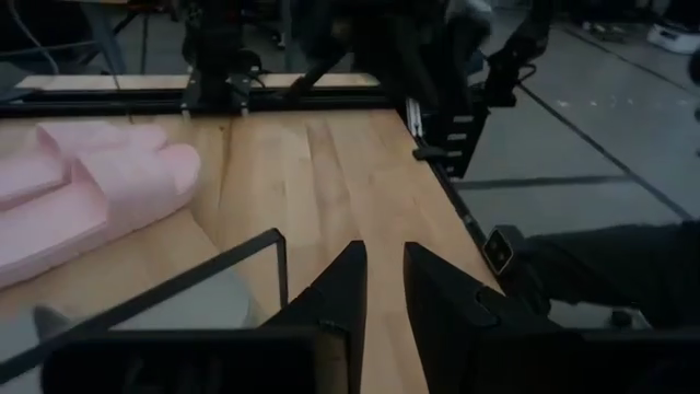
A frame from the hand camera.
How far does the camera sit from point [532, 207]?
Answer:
189.7 centimeters
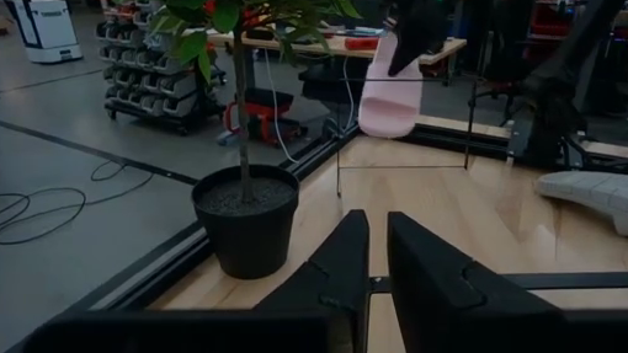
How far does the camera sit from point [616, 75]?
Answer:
309.0 centimeters
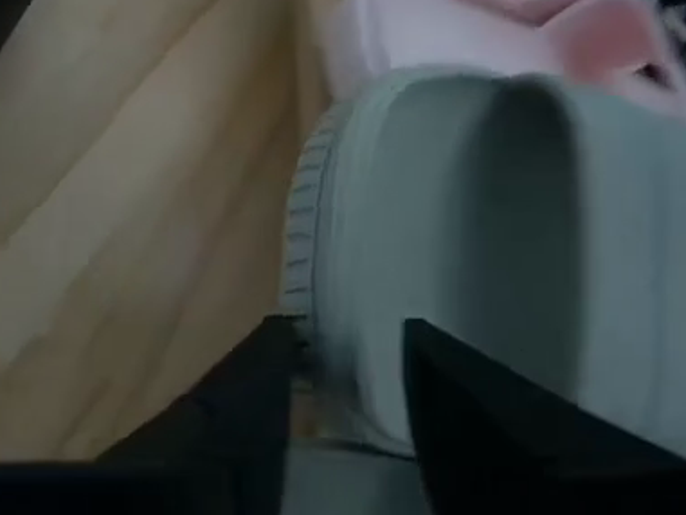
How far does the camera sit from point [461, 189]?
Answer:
15.0 centimeters
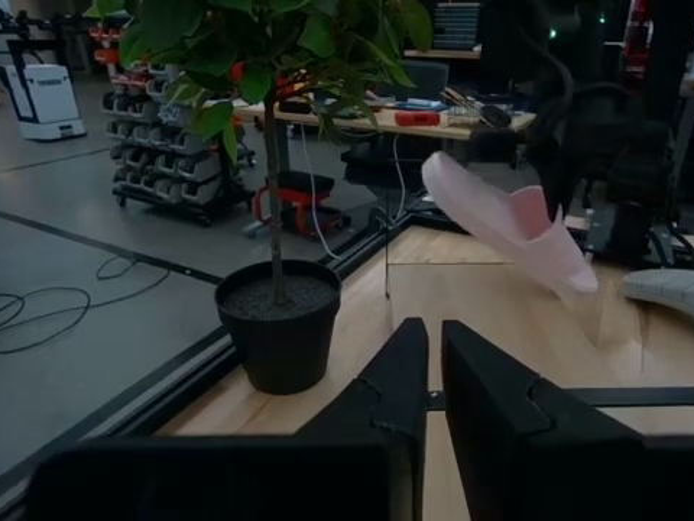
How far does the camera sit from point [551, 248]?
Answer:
50.1 centimeters
